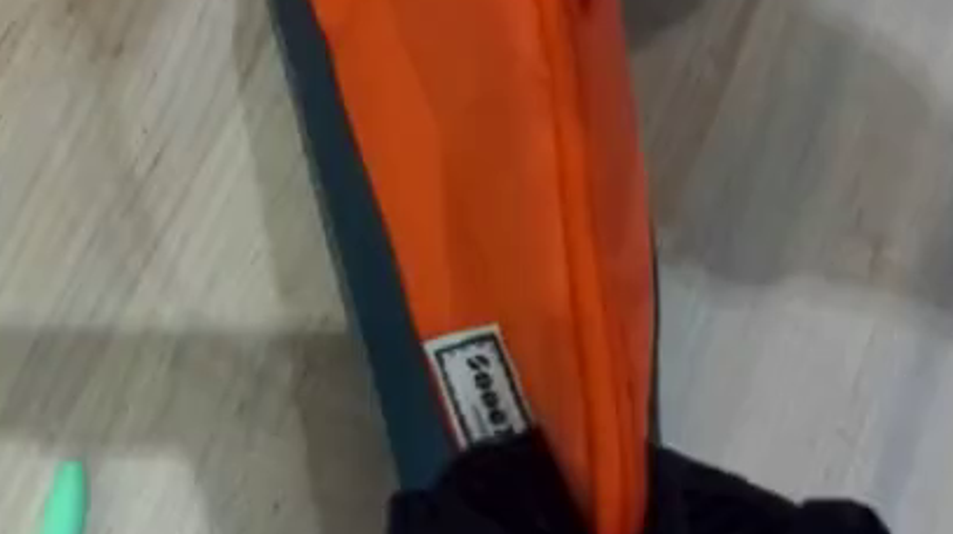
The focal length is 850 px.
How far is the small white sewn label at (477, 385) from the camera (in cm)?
18.9
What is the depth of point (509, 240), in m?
0.178
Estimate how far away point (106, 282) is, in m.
0.228
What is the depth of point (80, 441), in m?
0.224
